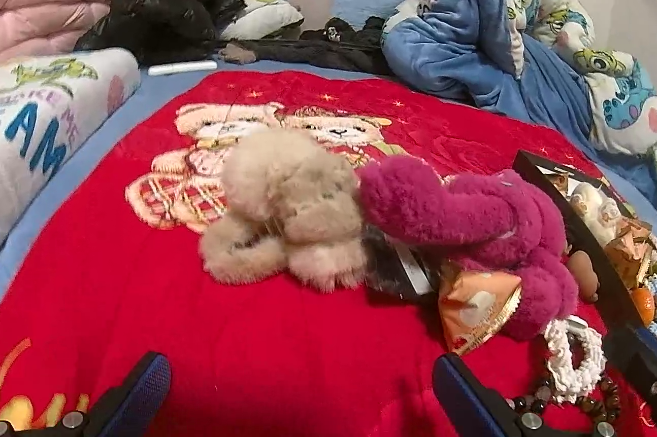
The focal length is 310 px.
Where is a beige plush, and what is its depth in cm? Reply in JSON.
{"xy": [291, 208], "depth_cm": 14.6}
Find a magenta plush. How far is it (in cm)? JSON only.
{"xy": [463, 213], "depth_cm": 14.6}
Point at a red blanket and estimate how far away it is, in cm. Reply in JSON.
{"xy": [250, 346], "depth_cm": 13.9}
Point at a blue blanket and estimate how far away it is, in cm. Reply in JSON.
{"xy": [479, 26], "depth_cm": 53.2}
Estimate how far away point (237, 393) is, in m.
0.122
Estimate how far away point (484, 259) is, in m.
0.165
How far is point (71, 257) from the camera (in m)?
0.156
